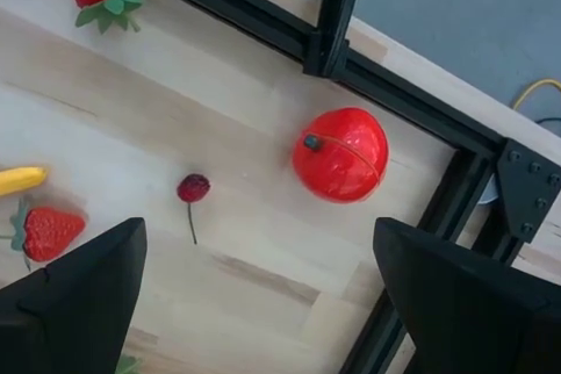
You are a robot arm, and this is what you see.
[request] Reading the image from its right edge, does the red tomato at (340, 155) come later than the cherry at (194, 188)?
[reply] No
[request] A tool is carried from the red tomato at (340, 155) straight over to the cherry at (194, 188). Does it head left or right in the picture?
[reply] Left
